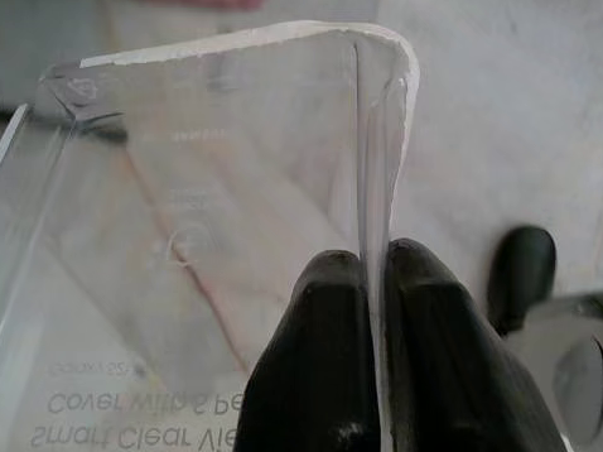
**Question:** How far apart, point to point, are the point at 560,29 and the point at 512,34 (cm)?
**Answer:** 5.8 centimeters

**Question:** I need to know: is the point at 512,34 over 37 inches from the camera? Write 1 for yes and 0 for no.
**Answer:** 0

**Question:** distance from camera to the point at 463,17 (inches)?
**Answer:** 25.2 inches

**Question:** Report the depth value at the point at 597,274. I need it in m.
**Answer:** 0.596 meters

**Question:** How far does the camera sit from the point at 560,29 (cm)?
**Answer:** 61.4 centimeters

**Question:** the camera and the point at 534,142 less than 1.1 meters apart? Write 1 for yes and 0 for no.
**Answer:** 1

